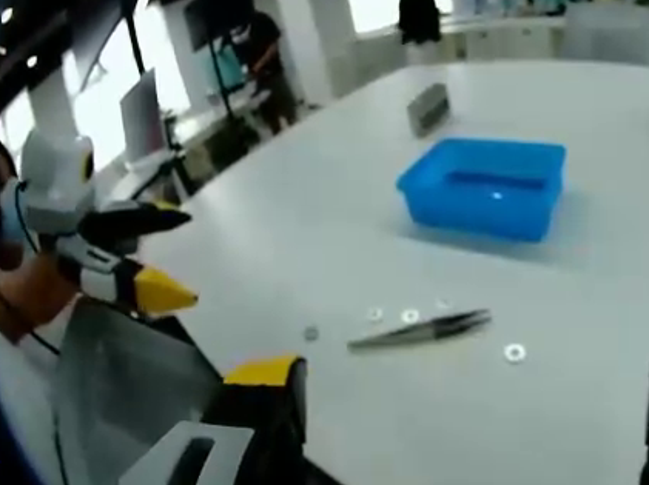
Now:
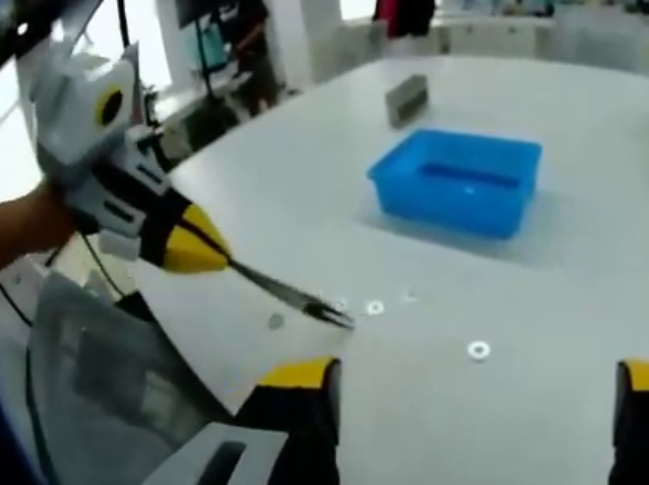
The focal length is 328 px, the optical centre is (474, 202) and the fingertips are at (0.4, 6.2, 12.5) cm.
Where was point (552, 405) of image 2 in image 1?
[587, 404]
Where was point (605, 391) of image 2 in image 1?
[637, 388]
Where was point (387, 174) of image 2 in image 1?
[415, 184]
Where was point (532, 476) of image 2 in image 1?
[567, 474]
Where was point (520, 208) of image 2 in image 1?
[548, 210]
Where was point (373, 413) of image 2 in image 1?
[410, 420]
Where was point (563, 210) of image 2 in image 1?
[589, 208]
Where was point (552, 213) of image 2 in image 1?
[579, 212]
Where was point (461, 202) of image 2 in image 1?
[490, 207]
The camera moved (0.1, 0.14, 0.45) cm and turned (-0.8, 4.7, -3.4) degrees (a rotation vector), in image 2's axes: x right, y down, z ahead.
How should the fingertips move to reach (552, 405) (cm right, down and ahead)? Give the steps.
In image 1: (587, 404)
Lens distortion: too large to triangulate
Estimated depth ≈ 18.9 cm
Right of the camera ≈ 5.3 cm
Down from the camera ≈ 14.0 cm
From the fingertips = (right, down, depth) − fingertips = (5.3, 14.0, 18.9) − (0.4, 6.2, 12.5) = (4.9, 7.8, 6.4) cm
Between the fingers? no
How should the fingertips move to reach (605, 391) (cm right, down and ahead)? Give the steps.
In image 1: (637, 388)
Lens distortion: too large to triangulate
Estimated depth ≈ 19.2 cm
Right of the camera ≈ 9.3 cm
Down from the camera ≈ 13.6 cm
From the fingertips = (right, down, depth) − fingertips = (9.3, 13.6, 19.2) − (0.4, 6.2, 12.5) = (8.9, 7.4, 6.7) cm
Between the fingers? no
